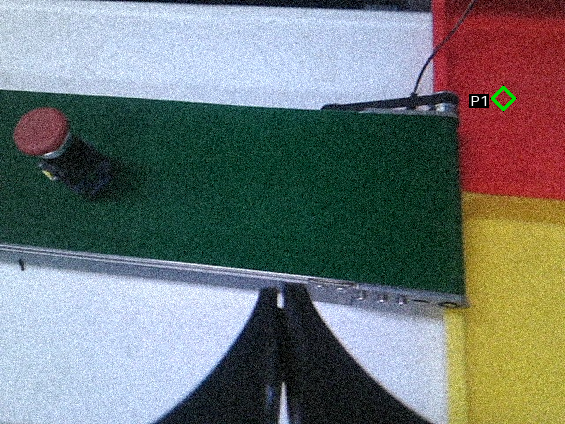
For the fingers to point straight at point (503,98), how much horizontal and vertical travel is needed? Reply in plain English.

22.0 cm right and 1.3 cm up, then it's aligned.

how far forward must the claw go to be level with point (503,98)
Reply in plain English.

It's 35.5 cm.

